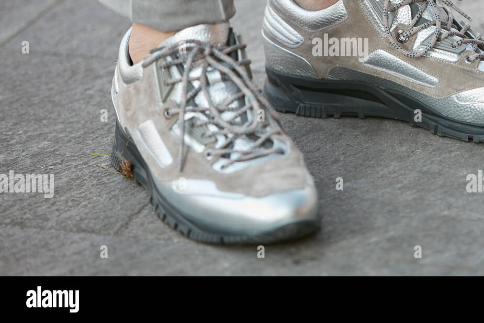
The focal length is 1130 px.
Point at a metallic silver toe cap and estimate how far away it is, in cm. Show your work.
Pixel: (238, 207)
Edges: (159, 193), (317, 212)
Apparent size = sqrt((317 - 159)^2 + (212 - 193)^2) = 159 px
True size ≈ 11.1 cm
Distance = focal length * true size / apparent size = 1130 * 11.1 / 159 = 78.9 cm
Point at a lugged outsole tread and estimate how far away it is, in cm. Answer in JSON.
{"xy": [438, 129], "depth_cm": 94.0}
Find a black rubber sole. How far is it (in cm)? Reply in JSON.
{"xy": [388, 106], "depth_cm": 96.3}
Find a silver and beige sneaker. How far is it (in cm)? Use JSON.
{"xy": [412, 64], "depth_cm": 93.2}
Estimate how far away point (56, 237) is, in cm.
82.5
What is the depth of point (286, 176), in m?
0.792
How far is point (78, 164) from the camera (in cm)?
92.1
